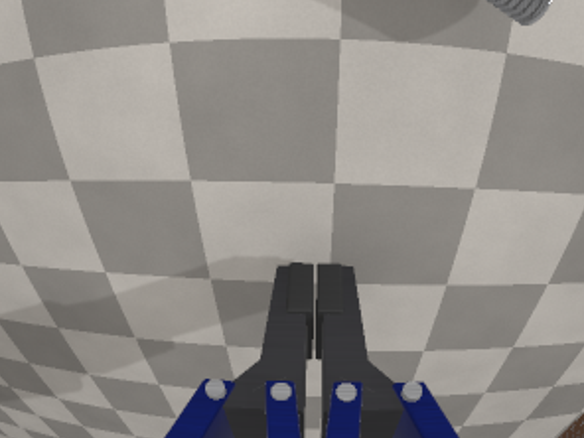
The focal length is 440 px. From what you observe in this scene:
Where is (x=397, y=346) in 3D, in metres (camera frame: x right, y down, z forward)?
(0.043, 0.052, 0.171)

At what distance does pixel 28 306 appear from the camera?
0.575 feet

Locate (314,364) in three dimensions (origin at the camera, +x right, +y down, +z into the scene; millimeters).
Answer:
(10, 62, 183)

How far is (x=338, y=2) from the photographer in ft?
0.299

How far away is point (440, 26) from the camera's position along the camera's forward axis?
9.2cm

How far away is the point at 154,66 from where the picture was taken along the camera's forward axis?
103 mm

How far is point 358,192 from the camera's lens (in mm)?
124

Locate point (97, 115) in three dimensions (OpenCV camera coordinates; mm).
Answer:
(-55, -29, 113)

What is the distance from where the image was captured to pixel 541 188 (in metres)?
0.118

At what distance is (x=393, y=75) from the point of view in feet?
0.333

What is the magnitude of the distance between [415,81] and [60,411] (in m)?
0.293

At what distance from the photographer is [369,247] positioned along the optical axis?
0.451ft

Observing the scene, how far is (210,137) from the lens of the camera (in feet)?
0.381
